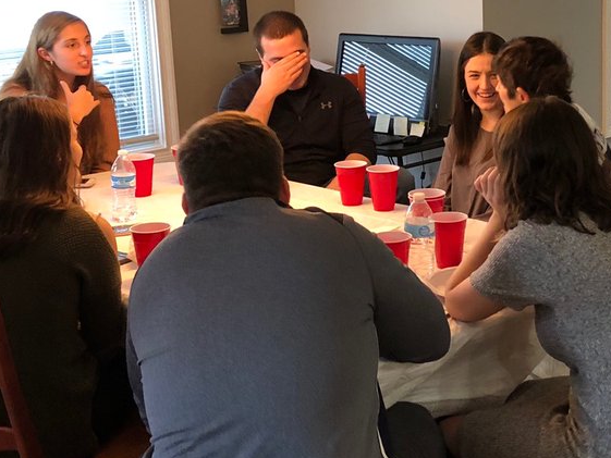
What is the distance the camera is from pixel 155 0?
15.5ft

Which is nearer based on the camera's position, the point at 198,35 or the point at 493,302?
the point at 493,302

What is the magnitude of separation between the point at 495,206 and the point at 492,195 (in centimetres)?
6

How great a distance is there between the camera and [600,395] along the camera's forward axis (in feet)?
6.11

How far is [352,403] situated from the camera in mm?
1633

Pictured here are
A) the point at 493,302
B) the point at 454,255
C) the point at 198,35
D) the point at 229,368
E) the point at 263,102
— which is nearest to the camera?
the point at 229,368

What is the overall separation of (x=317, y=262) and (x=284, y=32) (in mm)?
2110

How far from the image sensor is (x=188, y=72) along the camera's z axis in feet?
16.1

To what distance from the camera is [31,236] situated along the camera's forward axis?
2.05 m

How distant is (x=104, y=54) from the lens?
4.67 metres

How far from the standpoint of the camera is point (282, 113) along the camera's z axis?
12.4ft

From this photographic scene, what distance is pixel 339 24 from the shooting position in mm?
5020

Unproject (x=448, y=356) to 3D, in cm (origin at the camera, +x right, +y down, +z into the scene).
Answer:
(27, 24, 206)

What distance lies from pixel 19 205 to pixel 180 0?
289cm

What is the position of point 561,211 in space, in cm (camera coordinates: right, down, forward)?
(44, -3, 184)

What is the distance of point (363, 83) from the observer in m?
4.19

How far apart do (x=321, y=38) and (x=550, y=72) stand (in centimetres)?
249

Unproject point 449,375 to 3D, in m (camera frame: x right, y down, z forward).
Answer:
(0.28, 0.28, 2.09)

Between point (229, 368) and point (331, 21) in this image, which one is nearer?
point (229, 368)

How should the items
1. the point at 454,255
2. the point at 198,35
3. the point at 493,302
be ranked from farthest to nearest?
the point at 198,35 > the point at 454,255 > the point at 493,302

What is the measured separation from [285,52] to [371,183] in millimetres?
944

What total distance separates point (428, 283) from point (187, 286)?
2.54ft

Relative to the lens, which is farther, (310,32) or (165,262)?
(310,32)
